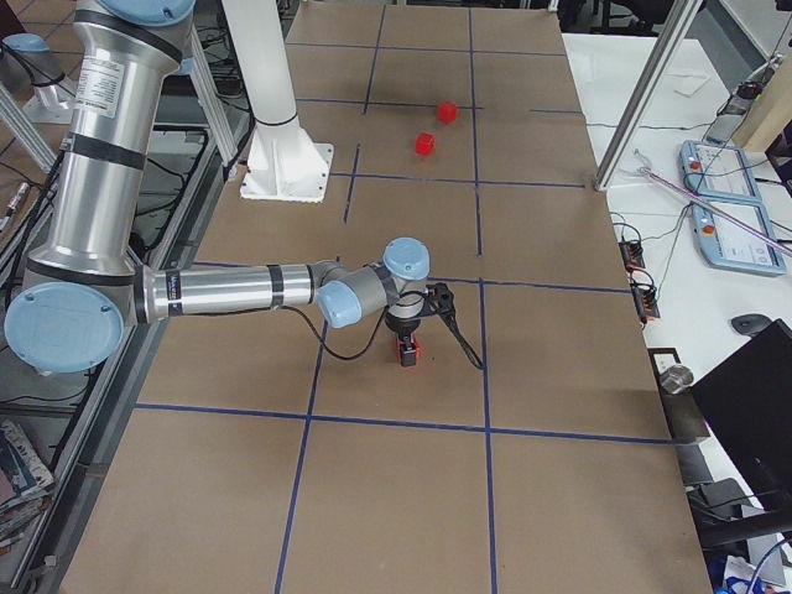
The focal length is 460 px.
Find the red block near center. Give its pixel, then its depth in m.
(425, 142), 1.518 m
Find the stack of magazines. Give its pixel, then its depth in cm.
(26, 484), 152.3 cm
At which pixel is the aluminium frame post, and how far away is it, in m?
(681, 21), 1.019 m
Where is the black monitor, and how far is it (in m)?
(746, 402), 0.859 m
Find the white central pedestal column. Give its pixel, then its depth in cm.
(284, 163), 137.6 cm
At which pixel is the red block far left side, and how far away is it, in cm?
(447, 110), 162.1 cm
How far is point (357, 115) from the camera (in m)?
1.659
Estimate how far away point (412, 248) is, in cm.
75.5
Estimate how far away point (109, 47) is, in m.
0.525
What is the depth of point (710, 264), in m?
1.399
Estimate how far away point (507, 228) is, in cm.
135.2
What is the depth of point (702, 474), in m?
1.024
